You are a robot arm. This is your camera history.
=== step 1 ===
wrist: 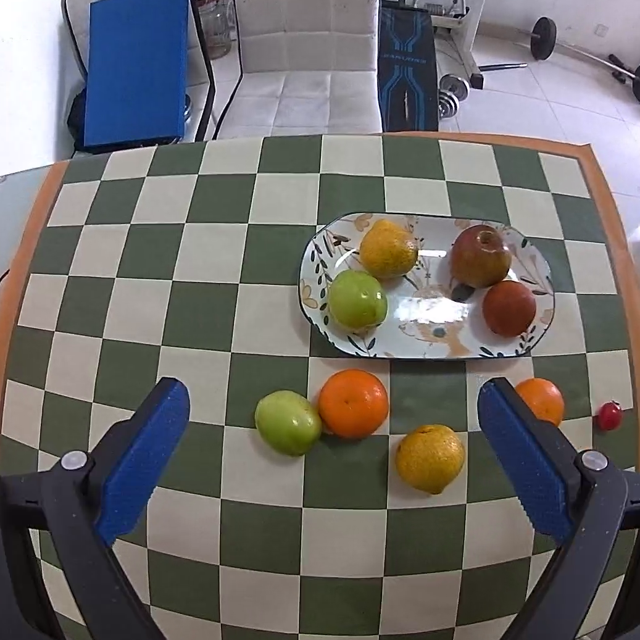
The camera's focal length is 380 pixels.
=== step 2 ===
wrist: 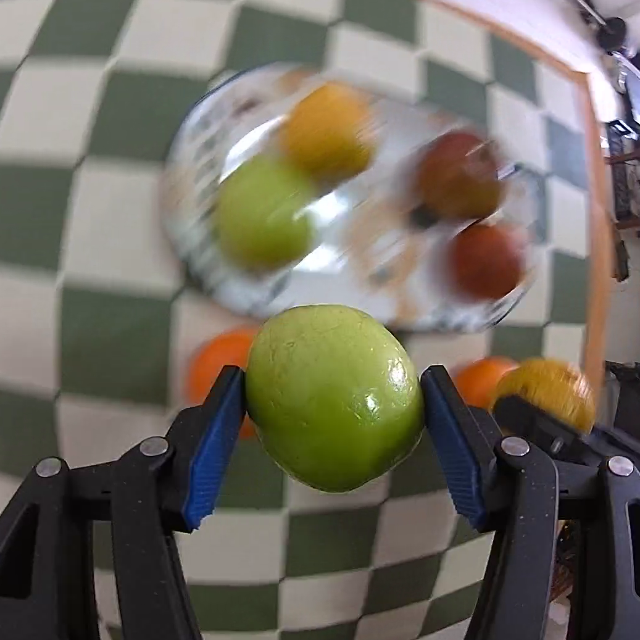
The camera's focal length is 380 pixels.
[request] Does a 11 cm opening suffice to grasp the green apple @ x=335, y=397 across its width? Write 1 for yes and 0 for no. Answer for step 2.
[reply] 1
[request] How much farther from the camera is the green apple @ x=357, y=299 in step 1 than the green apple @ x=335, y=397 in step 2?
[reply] 23.5 cm.
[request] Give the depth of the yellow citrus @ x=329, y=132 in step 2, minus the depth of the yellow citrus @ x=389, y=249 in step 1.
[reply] -15.7 cm.
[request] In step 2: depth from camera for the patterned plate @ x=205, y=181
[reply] 21.0 cm.
